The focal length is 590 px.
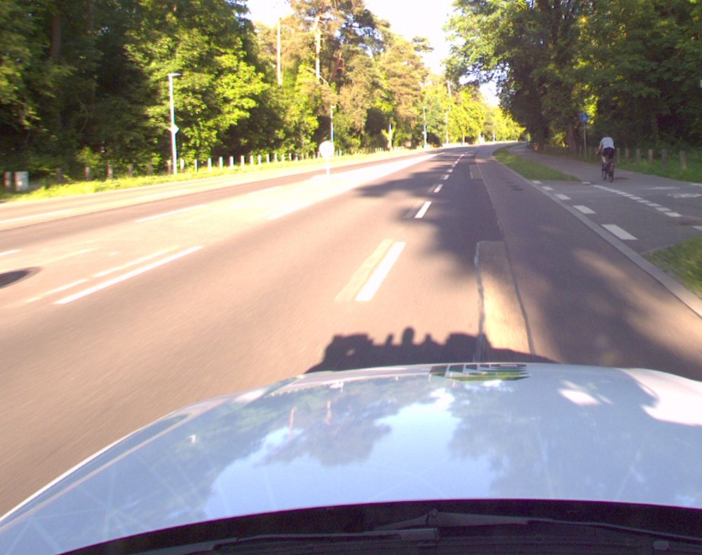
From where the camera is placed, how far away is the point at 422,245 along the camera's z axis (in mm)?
8820

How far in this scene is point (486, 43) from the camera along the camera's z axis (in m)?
39.0

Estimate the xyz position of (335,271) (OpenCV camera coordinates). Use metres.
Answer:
(-0.13, -0.09, 7.44)

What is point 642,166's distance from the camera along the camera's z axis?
22.3 meters

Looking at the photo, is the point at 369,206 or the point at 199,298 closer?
the point at 199,298

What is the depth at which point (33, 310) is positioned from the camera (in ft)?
21.4

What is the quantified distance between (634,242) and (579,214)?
3078 millimetres

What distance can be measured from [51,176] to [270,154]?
22.3m

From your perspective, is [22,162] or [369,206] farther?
[22,162]

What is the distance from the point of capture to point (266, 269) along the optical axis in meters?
7.74

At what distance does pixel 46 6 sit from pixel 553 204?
1008 inches

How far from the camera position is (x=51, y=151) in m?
32.7

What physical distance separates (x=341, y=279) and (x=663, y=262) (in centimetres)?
383

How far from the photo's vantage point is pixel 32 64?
2572 centimetres

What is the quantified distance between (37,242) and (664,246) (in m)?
9.97

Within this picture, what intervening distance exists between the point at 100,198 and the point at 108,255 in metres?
11.5

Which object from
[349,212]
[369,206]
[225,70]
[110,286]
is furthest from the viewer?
[225,70]

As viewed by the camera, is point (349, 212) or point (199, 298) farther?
point (349, 212)

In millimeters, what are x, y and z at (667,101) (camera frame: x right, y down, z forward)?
(16800, -8797, 28082)

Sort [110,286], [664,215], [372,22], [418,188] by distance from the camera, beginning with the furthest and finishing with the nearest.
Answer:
[372,22]
[418,188]
[664,215]
[110,286]

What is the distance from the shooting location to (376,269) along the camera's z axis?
7387mm

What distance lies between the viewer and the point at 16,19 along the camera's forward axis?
85.8 feet

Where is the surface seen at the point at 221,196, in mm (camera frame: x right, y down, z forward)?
(-3724, -2458, 18841)
